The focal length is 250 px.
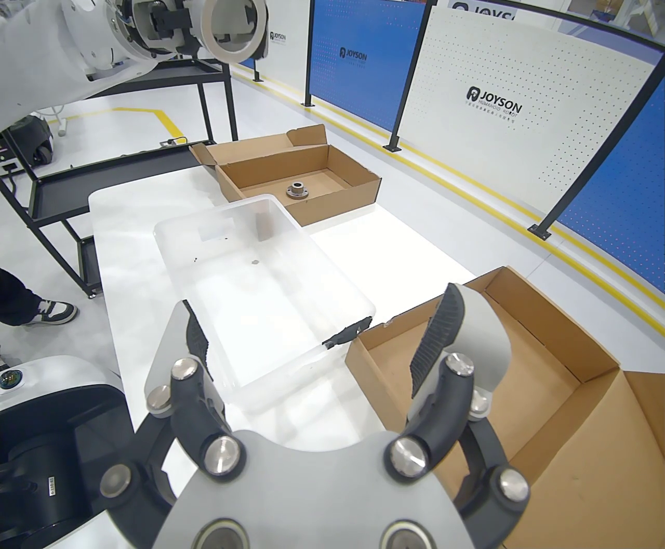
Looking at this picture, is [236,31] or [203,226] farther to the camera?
[203,226]

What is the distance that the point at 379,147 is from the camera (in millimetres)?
2365

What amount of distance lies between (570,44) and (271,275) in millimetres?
2112

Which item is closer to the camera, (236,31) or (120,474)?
(120,474)

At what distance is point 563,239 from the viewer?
5.635 ft

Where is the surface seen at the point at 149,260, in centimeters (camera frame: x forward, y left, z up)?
(45.6, 32.5, 2.9)

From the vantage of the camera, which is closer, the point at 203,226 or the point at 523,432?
the point at 523,432

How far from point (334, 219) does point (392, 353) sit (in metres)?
0.33

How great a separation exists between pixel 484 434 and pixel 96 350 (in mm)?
1408

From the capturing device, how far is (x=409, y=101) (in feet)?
6.56

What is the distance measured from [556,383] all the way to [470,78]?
2.11 meters

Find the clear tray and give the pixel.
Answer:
(248, 292)

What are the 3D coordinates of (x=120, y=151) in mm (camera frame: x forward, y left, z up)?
(2174, 1869, 1144)

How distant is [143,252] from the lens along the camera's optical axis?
18.35 inches

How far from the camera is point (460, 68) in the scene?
163.8 cm

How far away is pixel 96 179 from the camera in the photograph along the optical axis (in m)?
1.13

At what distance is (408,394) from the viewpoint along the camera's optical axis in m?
0.33

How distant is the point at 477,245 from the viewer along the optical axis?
1634 mm
